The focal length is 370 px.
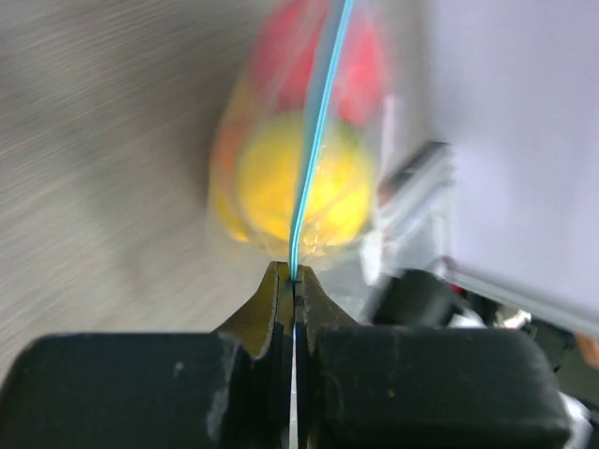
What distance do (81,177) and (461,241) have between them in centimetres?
65.7

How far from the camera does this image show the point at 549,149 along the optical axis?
0.503m

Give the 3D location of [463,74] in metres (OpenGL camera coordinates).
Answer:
(0.232, 0.216, -0.517)

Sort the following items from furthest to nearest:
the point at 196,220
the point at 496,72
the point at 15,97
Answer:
the point at 496,72, the point at 196,220, the point at 15,97

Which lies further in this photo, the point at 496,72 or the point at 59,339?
the point at 496,72

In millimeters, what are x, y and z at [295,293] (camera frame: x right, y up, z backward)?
(-2, -20, -108)

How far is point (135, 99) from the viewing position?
0.244 m

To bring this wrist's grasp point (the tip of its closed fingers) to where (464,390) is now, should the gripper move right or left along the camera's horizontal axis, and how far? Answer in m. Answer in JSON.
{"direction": "right", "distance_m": 0.017}

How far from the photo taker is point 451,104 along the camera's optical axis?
552 millimetres

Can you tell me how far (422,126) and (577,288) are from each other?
38.2 centimetres

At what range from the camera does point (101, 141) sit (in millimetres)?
237

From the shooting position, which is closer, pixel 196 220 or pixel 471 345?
pixel 471 345

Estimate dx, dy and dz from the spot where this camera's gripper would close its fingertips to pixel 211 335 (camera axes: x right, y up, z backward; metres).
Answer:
(-0.005, 0.008, 0.115)

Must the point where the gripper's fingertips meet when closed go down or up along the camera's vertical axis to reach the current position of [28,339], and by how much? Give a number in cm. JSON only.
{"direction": "down", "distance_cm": 5.6}

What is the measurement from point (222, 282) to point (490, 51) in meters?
0.450

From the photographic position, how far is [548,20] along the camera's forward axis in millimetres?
421

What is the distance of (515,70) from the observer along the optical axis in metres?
0.473

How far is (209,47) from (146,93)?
0.060 m

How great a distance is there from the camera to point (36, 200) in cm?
22.1

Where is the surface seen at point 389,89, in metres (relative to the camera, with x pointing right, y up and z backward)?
(0.110, 0.168, -0.449)

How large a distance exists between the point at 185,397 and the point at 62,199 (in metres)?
0.247

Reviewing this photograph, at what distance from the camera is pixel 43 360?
0.032 meters

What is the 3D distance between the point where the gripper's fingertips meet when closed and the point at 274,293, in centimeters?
4.2

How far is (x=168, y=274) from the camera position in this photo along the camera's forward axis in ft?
0.995

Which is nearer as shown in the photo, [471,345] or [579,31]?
[471,345]

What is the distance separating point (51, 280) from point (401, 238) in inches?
18.62

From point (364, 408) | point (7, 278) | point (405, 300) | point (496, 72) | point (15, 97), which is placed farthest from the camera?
point (496, 72)
